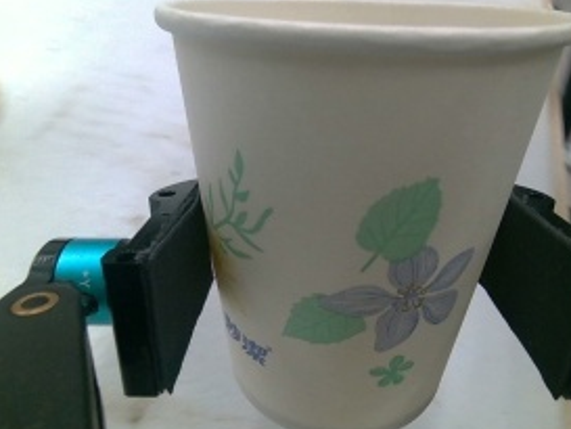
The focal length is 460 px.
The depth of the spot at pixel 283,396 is 0.094 metres.
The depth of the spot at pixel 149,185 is 0.220 metres.
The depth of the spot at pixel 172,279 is 0.081 metres.
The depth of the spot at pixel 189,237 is 0.087 metres.
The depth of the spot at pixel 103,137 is 0.239 metres.
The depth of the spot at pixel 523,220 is 0.087 metres.
